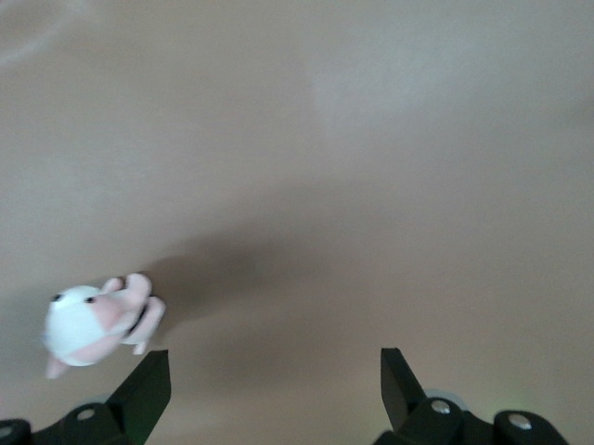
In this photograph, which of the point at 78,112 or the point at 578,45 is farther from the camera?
the point at 78,112

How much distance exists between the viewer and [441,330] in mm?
607

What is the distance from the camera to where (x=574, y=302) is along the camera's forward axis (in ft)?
1.865

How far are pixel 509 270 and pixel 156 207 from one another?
588mm

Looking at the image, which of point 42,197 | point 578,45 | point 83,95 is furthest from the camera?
point 42,197

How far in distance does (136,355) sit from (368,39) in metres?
0.690

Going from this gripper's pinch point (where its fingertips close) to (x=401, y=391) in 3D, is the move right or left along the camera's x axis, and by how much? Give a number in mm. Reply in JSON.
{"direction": "right", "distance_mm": 45}

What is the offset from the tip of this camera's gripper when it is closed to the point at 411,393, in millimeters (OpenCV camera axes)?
(47, -5, -50)

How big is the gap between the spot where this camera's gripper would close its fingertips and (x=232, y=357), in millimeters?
550

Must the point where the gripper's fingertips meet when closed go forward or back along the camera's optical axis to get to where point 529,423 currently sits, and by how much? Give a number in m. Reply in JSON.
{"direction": "back", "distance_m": 0.070}

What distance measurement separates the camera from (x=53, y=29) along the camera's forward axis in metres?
0.556

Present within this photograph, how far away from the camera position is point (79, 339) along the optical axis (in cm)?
48.2

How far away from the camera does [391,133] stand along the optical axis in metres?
0.537

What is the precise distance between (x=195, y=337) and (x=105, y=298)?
19.6cm

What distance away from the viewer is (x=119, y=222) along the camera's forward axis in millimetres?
624

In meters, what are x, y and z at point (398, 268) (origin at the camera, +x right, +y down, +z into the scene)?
(0.163, 0.073, 0.588)

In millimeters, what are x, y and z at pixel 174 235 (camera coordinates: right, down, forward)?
(-214, 19, 619)

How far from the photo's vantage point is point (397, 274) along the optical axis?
23.27 inches

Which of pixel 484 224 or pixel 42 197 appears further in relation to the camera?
pixel 42 197

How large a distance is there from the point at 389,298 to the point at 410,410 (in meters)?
0.506

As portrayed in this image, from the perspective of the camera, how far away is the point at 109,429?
97 mm

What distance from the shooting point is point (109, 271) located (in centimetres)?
65.1

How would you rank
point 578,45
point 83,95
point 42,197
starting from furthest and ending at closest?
point 42,197 > point 83,95 > point 578,45

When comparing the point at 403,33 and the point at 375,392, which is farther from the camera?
the point at 375,392

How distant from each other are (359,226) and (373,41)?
0.900 feet

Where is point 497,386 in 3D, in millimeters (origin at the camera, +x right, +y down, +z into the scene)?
(347, 283, 621)

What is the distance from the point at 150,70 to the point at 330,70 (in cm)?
27.9
